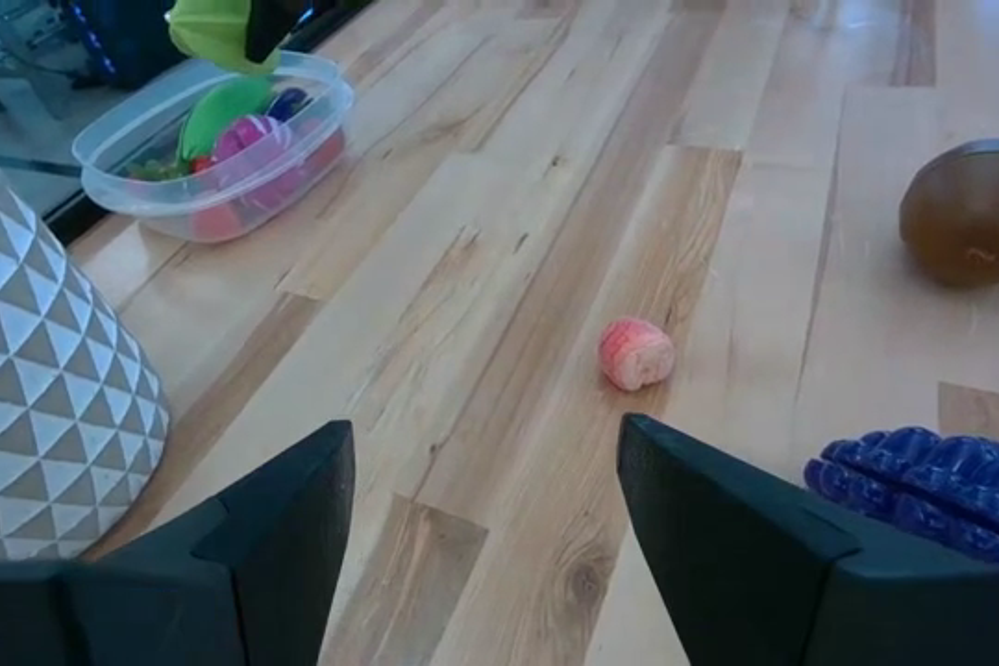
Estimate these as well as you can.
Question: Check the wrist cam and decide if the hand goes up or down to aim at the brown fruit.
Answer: Up.

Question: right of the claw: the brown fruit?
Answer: Yes.

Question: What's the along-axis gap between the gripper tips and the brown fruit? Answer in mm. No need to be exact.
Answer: Around 132 mm.

